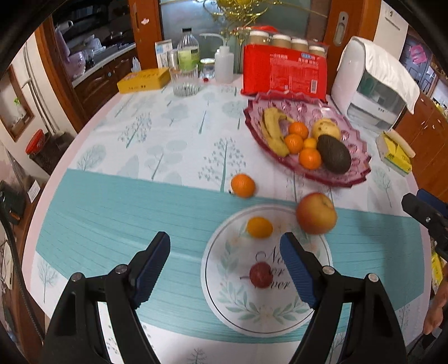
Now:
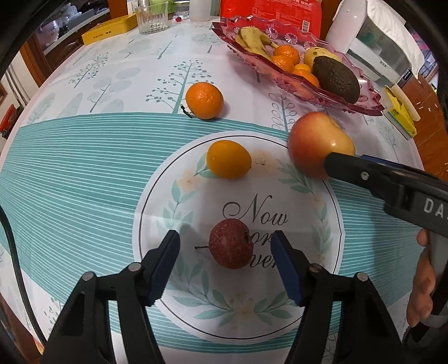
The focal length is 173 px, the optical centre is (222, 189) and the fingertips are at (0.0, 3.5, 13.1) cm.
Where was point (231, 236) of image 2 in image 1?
[262, 271]
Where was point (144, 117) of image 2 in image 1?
[200, 193]
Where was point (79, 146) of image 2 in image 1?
[149, 208]
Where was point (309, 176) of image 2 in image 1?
[309, 233]
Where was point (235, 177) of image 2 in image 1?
[262, 237]
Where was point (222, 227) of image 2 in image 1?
[257, 266]
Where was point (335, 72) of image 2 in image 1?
[332, 151]
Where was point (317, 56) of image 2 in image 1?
[320, 134]
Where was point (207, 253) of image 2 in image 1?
[247, 281]
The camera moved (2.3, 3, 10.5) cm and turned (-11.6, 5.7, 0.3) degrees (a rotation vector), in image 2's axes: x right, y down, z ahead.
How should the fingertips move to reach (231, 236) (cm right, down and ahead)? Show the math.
Same point in image 1: (262, 271)
Lens distortion: too large to triangulate
Estimated depth ≈ 10.8 cm
Right of the camera = (x - centre x) · depth / focal length = (231 - 222) · 10.8 / 173 = 0.6 cm
Down from the camera = (y - centre y) · depth / focal length = (236 - 189) · 10.8 / 173 = 2.9 cm
Offset = (right, down, depth) - fingertips = (0.6, 2.9, 10.8) - (0.0, 3.5, 13.1) = (0.6, -0.6, -2.3) cm
Between the fingers? maybe
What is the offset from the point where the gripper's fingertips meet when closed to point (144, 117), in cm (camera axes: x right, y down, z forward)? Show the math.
Same point in image 1: (200, 193)
Lens distortion: too large to triangulate
Estimated depth ≈ 16.7 cm
Right of the camera ≈ -8.8 cm
Down from the camera ≈ -8.1 cm
Offset = (right, down, depth) - fingertips = (-8.8, -8.1, 16.7) - (0.0, 3.5, 13.1) = (-8.8, -11.6, 3.6) cm
Between the fingers? no
